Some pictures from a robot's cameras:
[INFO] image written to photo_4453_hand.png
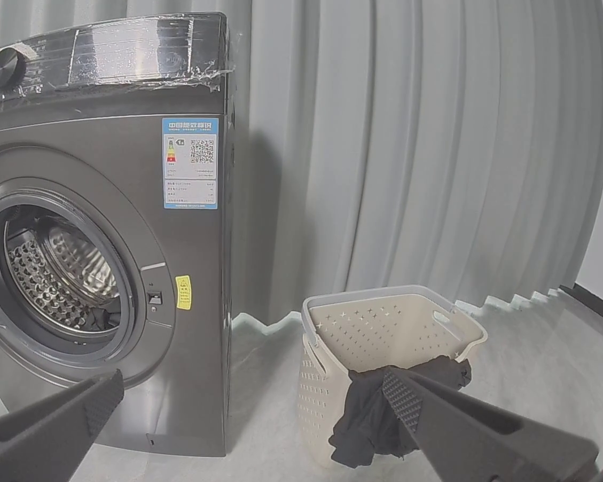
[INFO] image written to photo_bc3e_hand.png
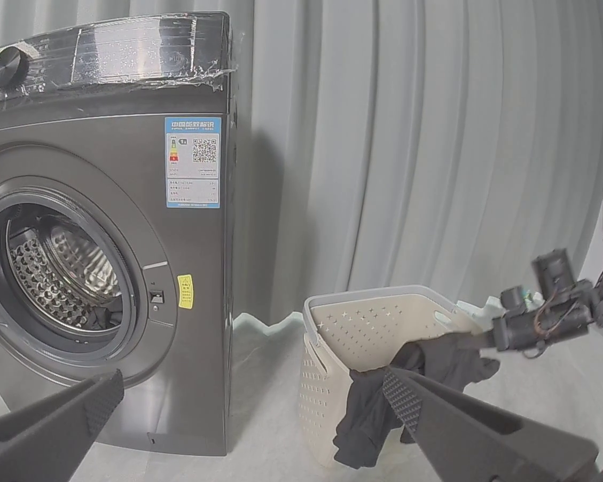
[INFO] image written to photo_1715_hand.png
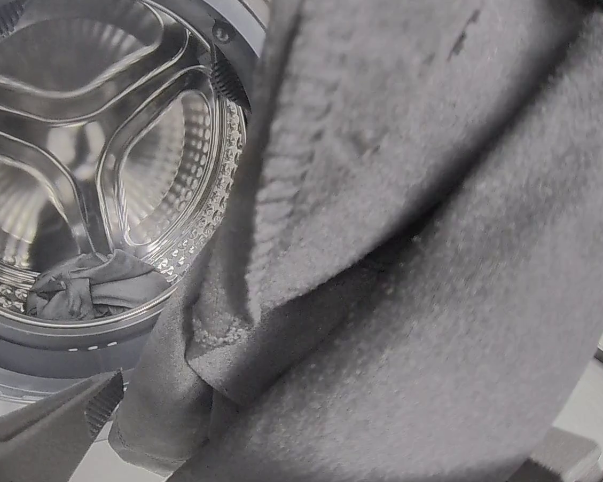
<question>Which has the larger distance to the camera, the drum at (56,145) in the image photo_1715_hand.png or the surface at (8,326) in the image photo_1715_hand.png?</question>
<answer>the drum at (56,145) in the image photo_1715_hand.png</answer>
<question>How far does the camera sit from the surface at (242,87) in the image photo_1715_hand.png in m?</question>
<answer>0.207 meters</answer>
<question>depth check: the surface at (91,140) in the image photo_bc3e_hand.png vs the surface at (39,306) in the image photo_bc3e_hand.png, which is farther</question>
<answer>the surface at (39,306) in the image photo_bc3e_hand.png</answer>
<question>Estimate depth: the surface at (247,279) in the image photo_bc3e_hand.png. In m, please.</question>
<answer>1.020 meters</answer>
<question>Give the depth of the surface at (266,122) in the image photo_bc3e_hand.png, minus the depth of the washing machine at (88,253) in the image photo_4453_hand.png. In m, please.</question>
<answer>0.238 meters</answer>
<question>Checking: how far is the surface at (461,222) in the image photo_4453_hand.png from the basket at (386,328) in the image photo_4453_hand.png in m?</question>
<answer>0.637 meters</answer>
